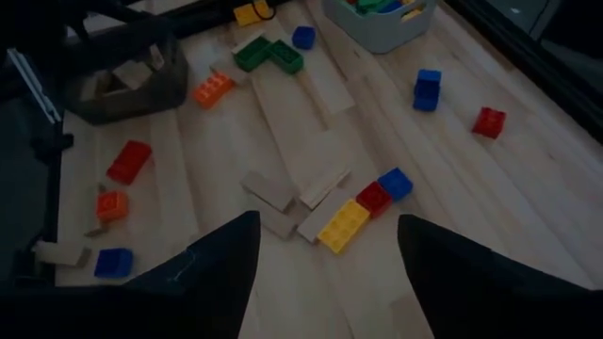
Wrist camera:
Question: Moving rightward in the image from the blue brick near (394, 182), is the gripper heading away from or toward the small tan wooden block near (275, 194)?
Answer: away from

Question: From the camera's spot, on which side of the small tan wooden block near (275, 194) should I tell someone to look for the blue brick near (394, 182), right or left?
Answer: right

